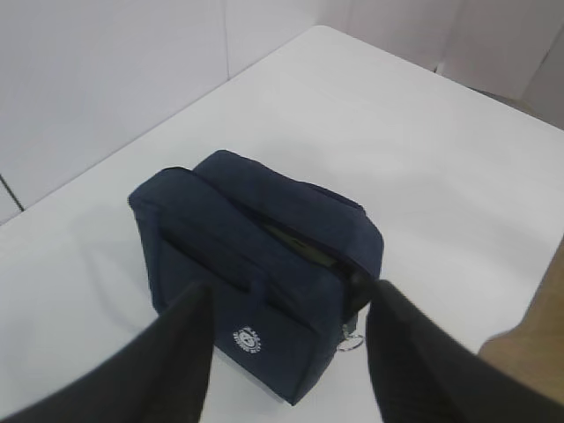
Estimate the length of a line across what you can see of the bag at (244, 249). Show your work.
Real size ≈ 25.4 cm
Edges: (146, 181), (356, 326)
Apparent size = √((356 − 146)² + (326 − 181)²) = 255 px
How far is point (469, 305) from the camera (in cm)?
53.2
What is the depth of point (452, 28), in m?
1.72
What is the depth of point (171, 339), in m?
0.09
